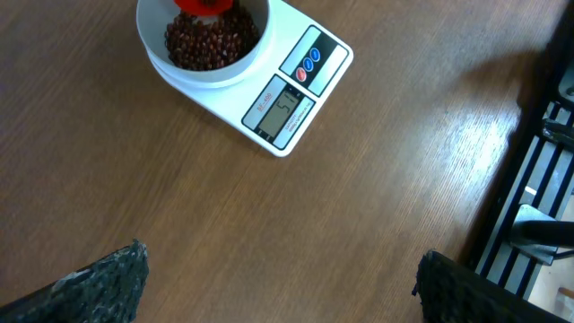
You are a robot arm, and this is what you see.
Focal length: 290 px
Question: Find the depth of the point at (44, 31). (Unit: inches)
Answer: Roughly 13.6 in from the viewpoint.

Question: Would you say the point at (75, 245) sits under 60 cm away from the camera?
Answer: Yes.

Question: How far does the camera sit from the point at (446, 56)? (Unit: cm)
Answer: The point at (446, 56) sits about 35.5 cm away.

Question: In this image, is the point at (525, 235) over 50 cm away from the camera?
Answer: No.

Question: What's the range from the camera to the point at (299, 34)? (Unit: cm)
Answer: Looks like 33.0 cm.

